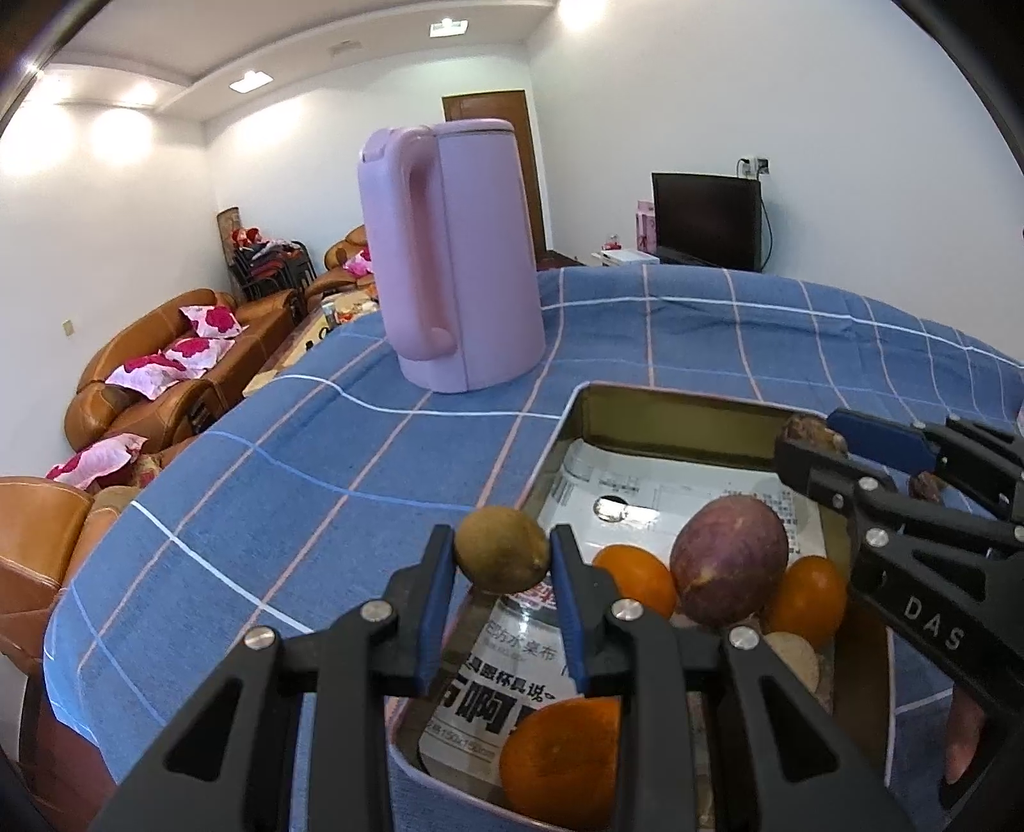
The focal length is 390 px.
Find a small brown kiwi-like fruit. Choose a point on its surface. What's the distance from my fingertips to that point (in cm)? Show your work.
Where the fingertips would meet: at (500, 539), depth ~ 13.1 cm
Small brown kiwi-like fruit: at (503, 555), depth ~ 10.5 cm
Forward = object depth - fingertip depth = 10.5 - 13.1 = -2.6 cm
Right of the fingertips ~ 0.1 cm
Down from the fingertips ~ -0.2 cm
Straight-line distance = sqrt(forward**2 + right**2 + down**2) = sqrt((-2.6)**2 + 0.1**2 + (-0.2)**2) = 2.6 cm
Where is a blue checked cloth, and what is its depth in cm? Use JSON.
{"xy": [256, 500], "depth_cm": 21.6}
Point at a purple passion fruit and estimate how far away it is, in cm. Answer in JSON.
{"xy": [730, 560], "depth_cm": 11.1}
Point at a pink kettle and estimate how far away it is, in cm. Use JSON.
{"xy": [448, 256], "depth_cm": 25.2}
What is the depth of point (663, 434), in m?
0.212
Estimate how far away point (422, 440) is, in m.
0.269
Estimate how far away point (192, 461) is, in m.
0.231
